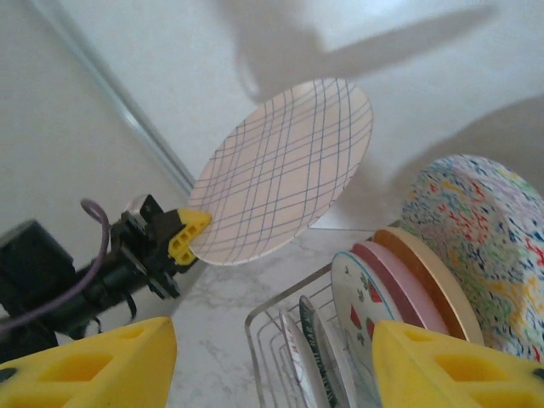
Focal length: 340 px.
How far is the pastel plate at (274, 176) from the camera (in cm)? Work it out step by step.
Physical size ≈ 24.0 cm
Edge pixels: (196, 254), (360, 90)
Size in the image = sqrt((360 - 196)^2 + (254 - 90)^2) = 232 px
Distance = focal length * physical size / size in the image = 340 * 24.0 / 232 = 35.2 cm
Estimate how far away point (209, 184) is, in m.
0.44
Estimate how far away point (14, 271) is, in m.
0.32
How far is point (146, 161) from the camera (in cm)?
85.1
